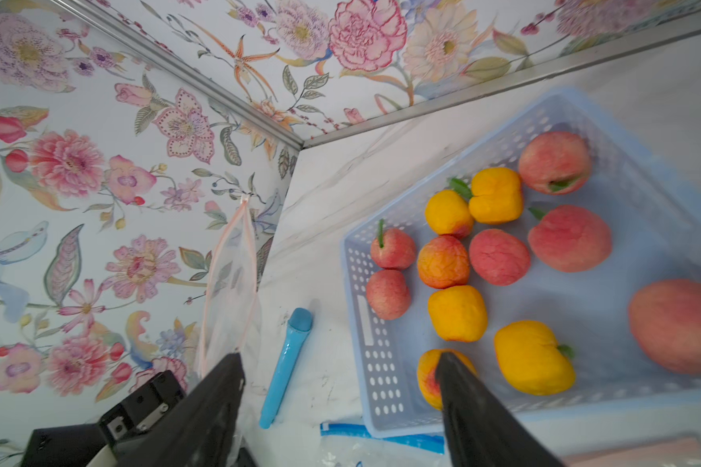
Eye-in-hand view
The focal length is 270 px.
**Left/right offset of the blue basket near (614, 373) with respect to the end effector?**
right by 24.4 cm

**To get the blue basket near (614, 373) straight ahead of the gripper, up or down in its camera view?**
down

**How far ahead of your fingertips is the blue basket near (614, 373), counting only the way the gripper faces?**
9.3 cm

